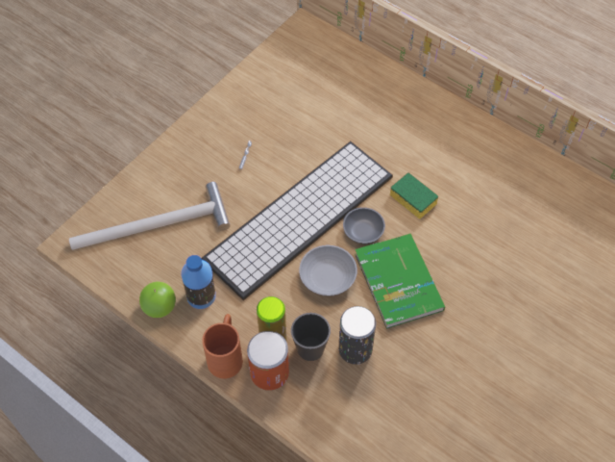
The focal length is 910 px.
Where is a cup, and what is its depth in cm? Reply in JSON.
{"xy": [310, 335], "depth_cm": 177.7}
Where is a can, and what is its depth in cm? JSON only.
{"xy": [356, 335], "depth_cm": 165.3}
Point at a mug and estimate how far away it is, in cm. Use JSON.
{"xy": [222, 345], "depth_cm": 176.5}
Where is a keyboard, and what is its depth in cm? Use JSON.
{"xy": [296, 219], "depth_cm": 191.0}
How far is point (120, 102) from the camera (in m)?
3.099
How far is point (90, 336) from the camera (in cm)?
263.4
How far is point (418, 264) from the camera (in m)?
1.851
